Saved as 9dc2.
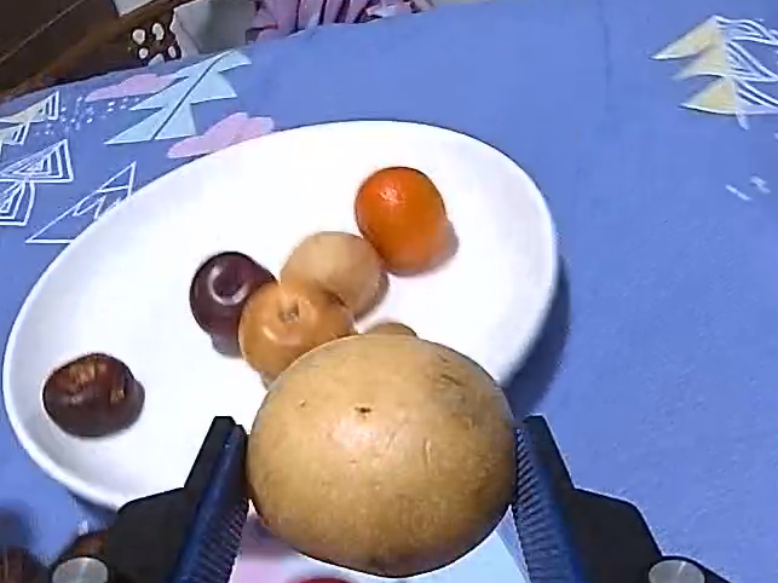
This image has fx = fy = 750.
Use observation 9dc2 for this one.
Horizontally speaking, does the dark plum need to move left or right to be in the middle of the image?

right

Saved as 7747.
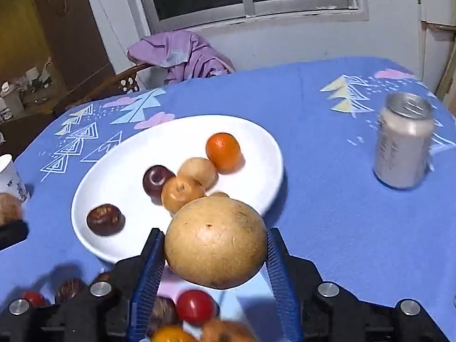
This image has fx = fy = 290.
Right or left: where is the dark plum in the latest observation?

left

